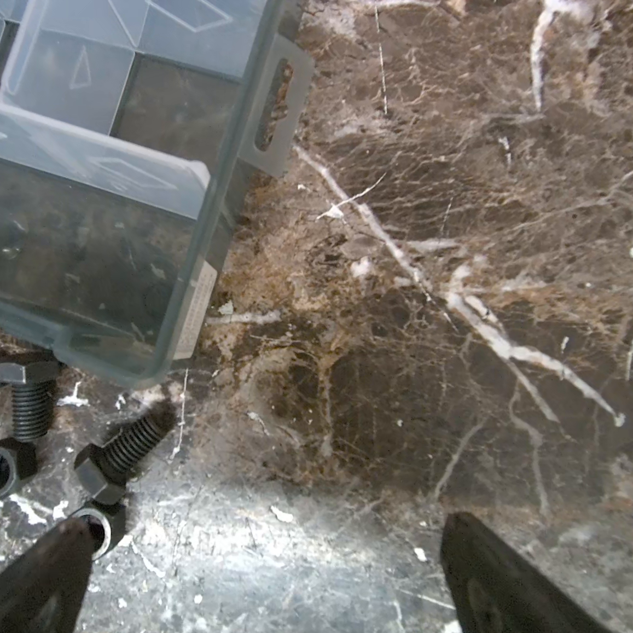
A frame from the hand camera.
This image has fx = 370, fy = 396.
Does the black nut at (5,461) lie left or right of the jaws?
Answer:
left
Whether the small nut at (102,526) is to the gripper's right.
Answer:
nope
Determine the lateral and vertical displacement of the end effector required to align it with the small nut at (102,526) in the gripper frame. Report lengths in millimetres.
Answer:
left: 71 millimetres, then down: 58 millimetres
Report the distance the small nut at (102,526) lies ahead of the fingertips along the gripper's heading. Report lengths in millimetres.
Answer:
46 millimetres
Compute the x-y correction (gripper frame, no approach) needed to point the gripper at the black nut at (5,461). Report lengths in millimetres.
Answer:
left: 120 millimetres, then down: 42 millimetres
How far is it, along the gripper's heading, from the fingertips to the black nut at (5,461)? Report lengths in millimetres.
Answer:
66 millimetres
